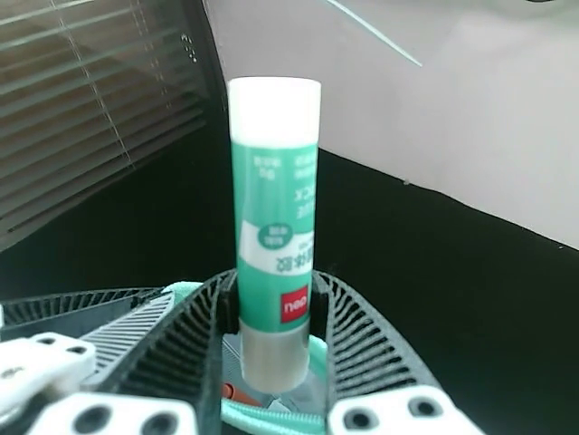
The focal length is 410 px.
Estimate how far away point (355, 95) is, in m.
0.511
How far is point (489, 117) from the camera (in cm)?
41.5
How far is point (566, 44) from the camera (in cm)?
33.4
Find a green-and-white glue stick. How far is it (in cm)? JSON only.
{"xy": [274, 111], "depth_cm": 9.8}
